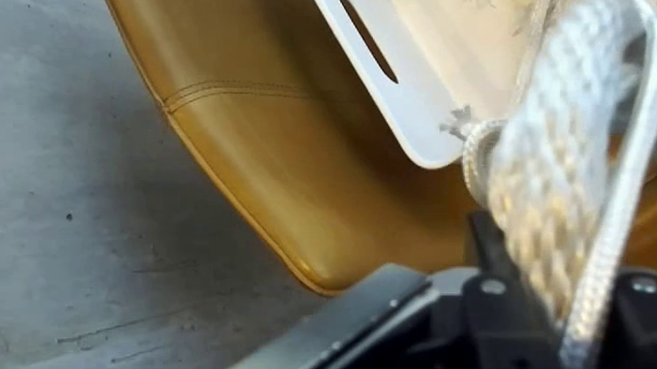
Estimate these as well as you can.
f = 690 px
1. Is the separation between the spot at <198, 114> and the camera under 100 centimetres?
yes
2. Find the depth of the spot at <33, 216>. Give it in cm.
58 centimetres
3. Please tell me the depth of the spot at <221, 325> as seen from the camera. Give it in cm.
65 centimetres
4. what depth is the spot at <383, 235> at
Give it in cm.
49 centimetres
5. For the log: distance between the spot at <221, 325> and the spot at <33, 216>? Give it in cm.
19 centimetres
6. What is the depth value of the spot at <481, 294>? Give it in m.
0.12 metres
